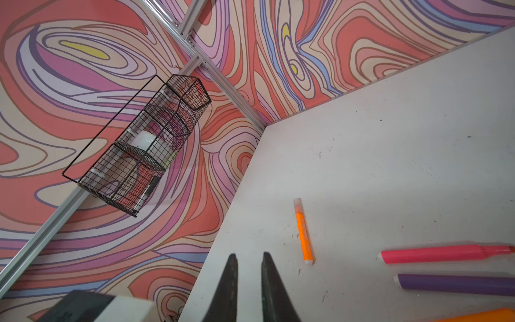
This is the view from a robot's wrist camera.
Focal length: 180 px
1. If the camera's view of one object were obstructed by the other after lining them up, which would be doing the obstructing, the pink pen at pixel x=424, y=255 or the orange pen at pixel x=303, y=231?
the pink pen
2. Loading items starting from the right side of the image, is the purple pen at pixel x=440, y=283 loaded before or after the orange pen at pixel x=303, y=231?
before
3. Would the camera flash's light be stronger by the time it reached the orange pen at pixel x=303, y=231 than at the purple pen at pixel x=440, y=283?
no
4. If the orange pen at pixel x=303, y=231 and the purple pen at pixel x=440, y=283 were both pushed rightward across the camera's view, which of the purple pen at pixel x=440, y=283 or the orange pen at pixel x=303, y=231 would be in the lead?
the purple pen
